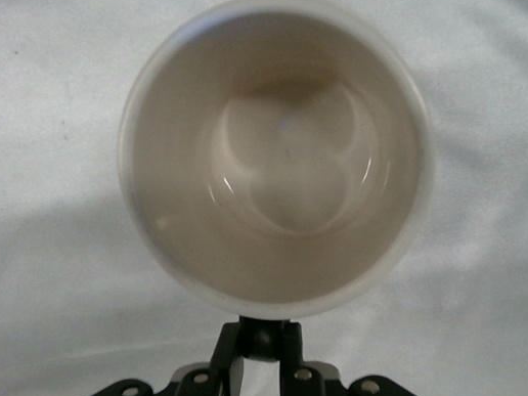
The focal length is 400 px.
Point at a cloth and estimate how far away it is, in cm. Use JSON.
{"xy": [488, 322], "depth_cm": 22.9}
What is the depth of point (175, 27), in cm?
22.1
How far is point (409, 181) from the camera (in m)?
0.179
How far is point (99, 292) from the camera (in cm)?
24.2
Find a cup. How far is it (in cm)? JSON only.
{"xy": [277, 151], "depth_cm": 18.4}
